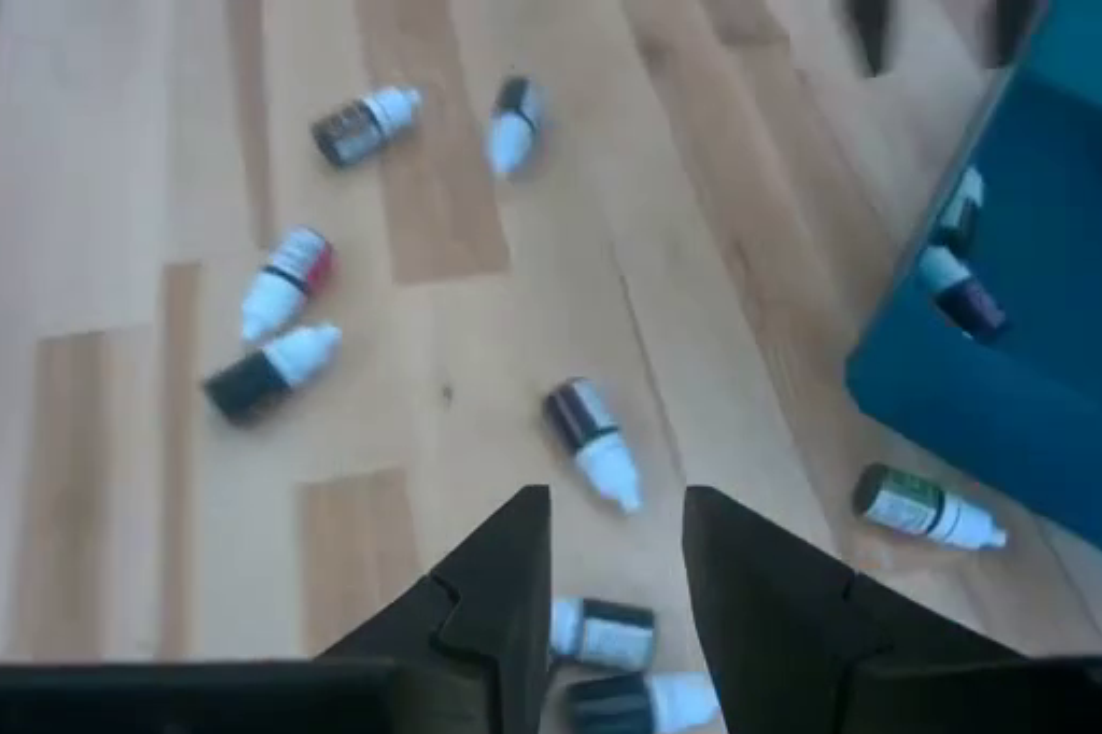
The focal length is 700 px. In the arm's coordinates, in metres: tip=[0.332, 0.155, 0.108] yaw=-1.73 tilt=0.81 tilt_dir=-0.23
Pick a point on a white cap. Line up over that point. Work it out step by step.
White cap: pixel (685, 700)
Going straight down, the gripper lands at: (554, 618)
Offset right in the image ≈ 0.036 m
Offset up in the image ≈ -0.025 m
Image right, in the arm's axes = (cos(yaw), sin(yaw)) = (cos(-1.73), sin(-1.73)) = (-0.159, -0.987)
Image up, in the arm's axes = (-sin(yaw), cos(yaw)) = (0.987, -0.159)
Move = offset right × image right + offset up × image up = 0.036 × (-0.159, -0.987) + (-0.025) × (0.987, -0.159) = (-0.030, -0.032) m
New position = tip + move = (0.332, 0.155) + (-0.030, -0.032) = (0.302, 0.123) m
Distance to move = √((-0.030)² + (-0.032)²) = 0.044 m
Lined up before the move (within 0.02 m)? 0.044 ≥ 0.02, so no
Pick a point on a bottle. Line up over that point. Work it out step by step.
Bottle: pixel (360, 128)
Going straight down, the gripper lands at: (554, 618)
Offset right in the image ≈ -0.082 m
Offset up in the image ≈ 0.191 m
Image right, in the arm's axes = (cos(yaw), sin(yaw)) = (cos(-1.73), sin(-1.73)) = (-0.159, -0.987)
Image up, in the arm's axes = (-sin(yaw), cos(yaw)) = (0.987, -0.159)
Move = offset right × image right + offset up × image up = -0.082 × (-0.159, -0.987) + 0.191 × (0.987, -0.159) = (0.202, 0.051) m
New position = tip + move = (0.332, 0.155) + (0.202, 0.051) = (0.534, 0.206) m
Distance to move = √(0.202² + 0.051²) = 0.208 m
Lined up before the move (within 0.02 m)? 0.208 ≥ 0.02, so no
